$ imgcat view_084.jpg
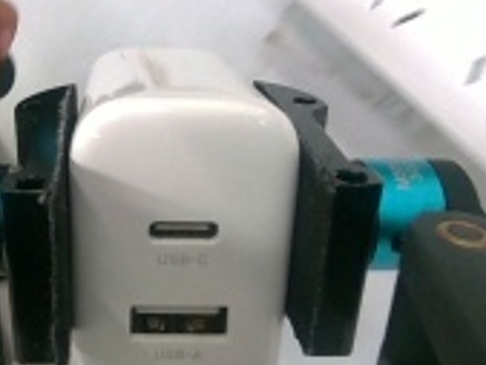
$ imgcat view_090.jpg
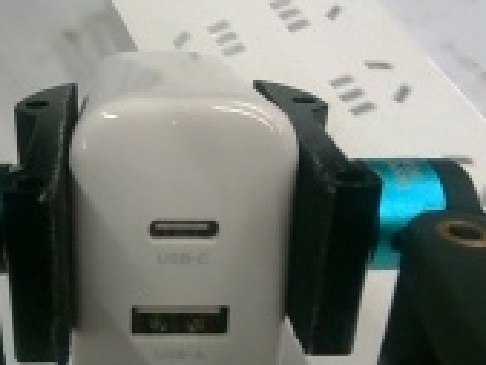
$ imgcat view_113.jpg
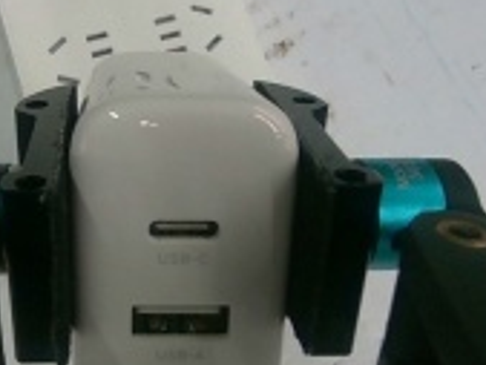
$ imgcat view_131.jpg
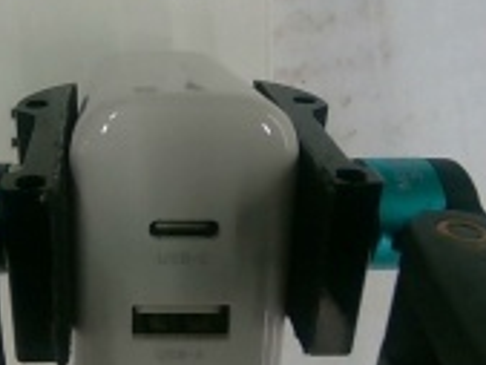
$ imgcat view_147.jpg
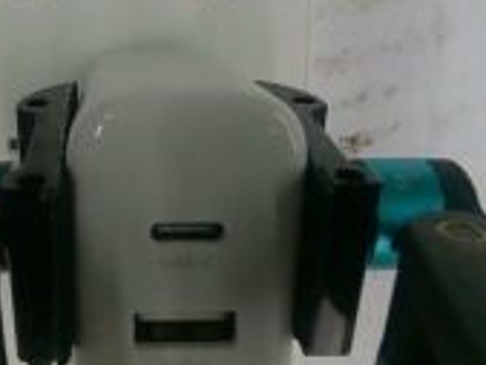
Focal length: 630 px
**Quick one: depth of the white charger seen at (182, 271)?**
The camera is 3.0 inches from the white charger seen at (182, 271).

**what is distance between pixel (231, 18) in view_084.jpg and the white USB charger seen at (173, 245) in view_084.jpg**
Estimated: 8.1 inches.

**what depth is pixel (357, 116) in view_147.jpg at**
About 6.4 inches from the camera.

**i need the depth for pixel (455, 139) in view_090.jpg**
Around 8.1 inches.

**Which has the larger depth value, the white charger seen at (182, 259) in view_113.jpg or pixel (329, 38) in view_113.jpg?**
That would be pixel (329, 38) in view_113.jpg.

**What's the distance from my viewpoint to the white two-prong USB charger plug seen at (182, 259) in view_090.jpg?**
I'd estimate 3.7 inches.

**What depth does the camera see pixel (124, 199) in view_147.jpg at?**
I'd estimate 3.0 inches.

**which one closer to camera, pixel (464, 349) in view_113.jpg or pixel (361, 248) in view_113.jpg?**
Pixel (464, 349) in view_113.jpg, it seems.

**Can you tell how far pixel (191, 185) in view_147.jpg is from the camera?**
Roughly 3.0 inches from the viewpoint.

